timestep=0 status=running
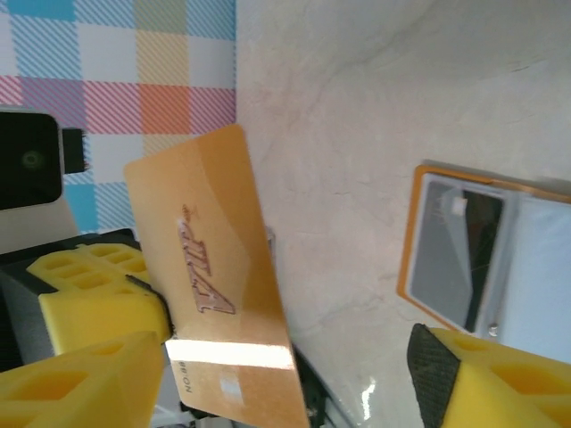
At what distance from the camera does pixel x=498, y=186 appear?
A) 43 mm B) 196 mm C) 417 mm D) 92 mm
B
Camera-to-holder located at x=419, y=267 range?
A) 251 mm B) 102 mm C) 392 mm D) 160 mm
A
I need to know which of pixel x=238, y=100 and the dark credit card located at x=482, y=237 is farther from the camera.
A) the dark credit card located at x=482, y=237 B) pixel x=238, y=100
B
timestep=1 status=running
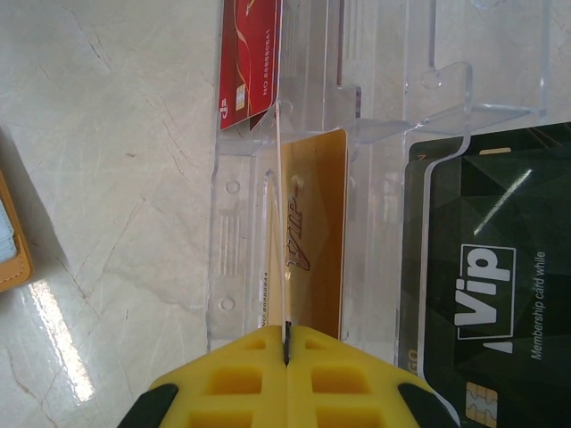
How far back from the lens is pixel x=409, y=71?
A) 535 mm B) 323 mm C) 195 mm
C
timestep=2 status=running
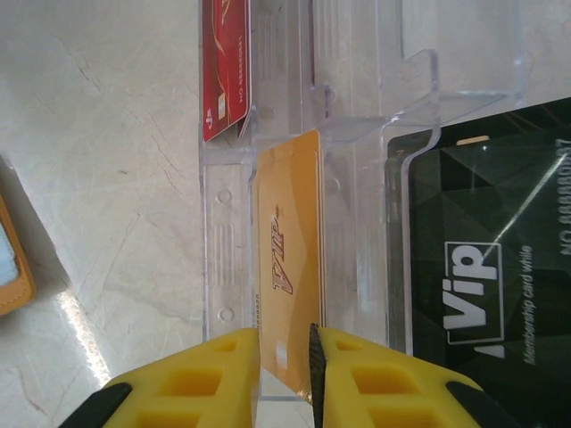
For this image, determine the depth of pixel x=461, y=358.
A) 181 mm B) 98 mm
B
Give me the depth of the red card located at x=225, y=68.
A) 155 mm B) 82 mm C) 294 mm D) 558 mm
A
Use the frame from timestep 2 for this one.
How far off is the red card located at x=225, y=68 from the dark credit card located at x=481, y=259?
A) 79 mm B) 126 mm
B
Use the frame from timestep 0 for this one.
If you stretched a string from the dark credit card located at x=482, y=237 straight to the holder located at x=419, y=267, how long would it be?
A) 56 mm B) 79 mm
A
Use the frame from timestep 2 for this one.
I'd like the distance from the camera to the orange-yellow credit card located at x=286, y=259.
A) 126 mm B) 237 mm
A
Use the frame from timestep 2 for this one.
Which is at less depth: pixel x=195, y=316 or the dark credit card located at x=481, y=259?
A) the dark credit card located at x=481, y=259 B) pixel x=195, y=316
A
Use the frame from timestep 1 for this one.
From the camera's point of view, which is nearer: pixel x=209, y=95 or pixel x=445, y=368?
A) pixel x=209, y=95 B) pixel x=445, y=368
B
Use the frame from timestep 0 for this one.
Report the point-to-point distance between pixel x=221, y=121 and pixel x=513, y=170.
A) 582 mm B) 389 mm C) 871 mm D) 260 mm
A
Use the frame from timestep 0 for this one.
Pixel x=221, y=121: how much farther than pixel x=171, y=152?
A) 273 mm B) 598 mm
B
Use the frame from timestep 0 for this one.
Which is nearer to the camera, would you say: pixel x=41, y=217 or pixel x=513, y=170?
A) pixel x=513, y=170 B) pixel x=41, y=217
B
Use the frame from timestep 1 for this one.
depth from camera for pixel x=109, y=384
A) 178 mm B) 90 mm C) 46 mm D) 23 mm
A
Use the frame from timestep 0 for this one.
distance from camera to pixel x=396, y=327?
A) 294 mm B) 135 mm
A
